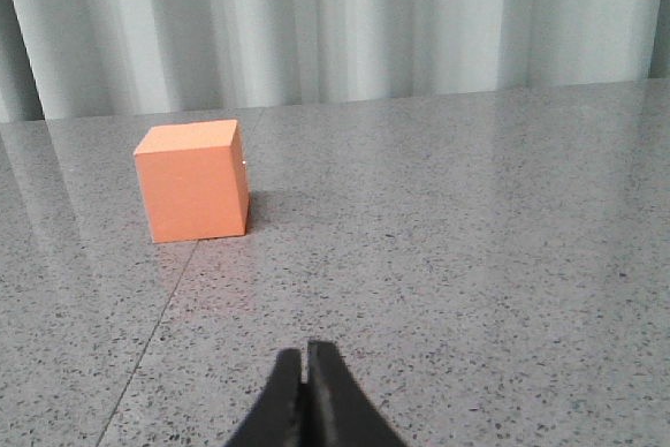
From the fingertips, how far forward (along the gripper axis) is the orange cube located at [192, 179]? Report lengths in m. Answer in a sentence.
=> Along the gripper's pointing direction, the orange cube located at [192, 179] lies ahead of the fingertips by 0.248 metres.
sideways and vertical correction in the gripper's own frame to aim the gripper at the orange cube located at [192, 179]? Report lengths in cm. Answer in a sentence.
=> The sideways and vertical offset from the gripper's axis to the orange cube located at [192, 179] is 7.1 centimetres left and 2.3 centimetres down.
